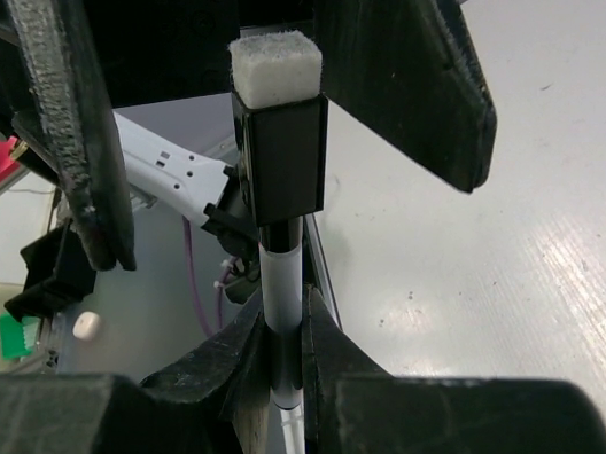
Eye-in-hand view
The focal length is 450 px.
range to point (424, 179) ... 54 centimetres
depth to point (406, 236) ... 51 centimetres
depth reading for point (517, 330) ... 40 centimetres
point (225, 275) depth value ... 62 centimetres
farther one between point (552, 127) and point (86, 78) ... point (552, 127)
